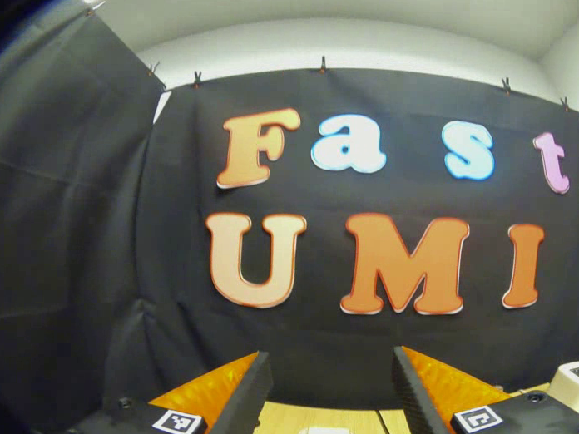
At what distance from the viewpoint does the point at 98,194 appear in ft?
2.045

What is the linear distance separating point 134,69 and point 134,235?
27.45 inches

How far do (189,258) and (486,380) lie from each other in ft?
3.264

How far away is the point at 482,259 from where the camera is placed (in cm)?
55.4

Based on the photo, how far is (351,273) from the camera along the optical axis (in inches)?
25.28

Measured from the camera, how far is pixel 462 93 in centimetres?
69.6

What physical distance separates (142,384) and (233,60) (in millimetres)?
2092

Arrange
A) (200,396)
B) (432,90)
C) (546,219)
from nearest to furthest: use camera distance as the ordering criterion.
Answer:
1. (200,396)
2. (546,219)
3. (432,90)

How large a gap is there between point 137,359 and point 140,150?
2.597 feet

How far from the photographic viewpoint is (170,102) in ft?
3.006

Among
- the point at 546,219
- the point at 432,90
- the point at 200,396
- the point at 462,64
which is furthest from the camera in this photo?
the point at 462,64

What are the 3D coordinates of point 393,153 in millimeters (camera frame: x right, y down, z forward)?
(286, -208, 690)

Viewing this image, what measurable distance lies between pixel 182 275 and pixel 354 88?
34.93 inches

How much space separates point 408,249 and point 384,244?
6.4 cm

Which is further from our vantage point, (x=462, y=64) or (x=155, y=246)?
(x=462, y=64)

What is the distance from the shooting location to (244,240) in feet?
2.405

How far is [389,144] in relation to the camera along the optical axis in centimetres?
69.9

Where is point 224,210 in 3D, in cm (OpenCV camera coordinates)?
(-19.4, -2.2, 77.1)

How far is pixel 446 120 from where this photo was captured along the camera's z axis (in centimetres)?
67.7

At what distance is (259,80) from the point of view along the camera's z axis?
88.1 cm

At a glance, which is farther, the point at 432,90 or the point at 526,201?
the point at 432,90

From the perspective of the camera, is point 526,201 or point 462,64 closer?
point 526,201

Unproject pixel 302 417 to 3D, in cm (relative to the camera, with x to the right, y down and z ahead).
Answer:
(1.2, 62.6, 53.5)
